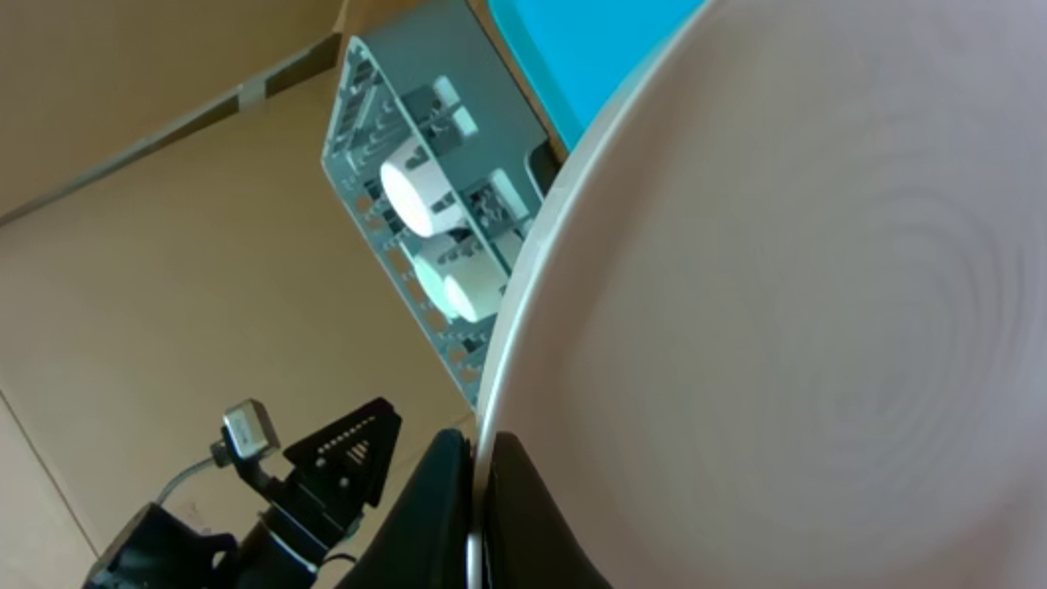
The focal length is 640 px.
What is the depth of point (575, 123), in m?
0.521
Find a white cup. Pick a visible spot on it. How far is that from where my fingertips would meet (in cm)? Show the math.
Where the fingertips would meet: pixel (473, 465), depth ≈ 9.5 cm
White cup: pixel (411, 174), depth ≈ 68.4 cm
Forward = object depth - fingertip depth = 68.4 - 9.5 = 58.9 cm
Right of the fingertips ≈ -6.6 cm
Down from the fingertips ≈ -9.4 cm
Distance = √(forward² + right² + down²) = √(58.9² + (-6.6)² + (-9.4)²) = 60.0 cm
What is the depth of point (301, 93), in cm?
122.9
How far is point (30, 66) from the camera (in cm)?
61.4
